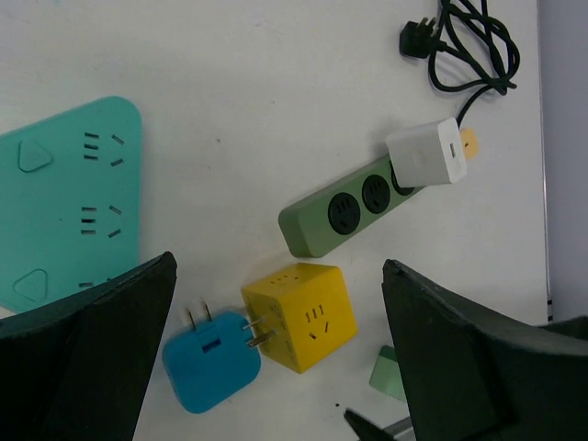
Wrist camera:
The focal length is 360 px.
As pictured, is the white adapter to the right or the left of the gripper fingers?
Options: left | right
right
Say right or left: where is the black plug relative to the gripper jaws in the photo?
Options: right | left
right
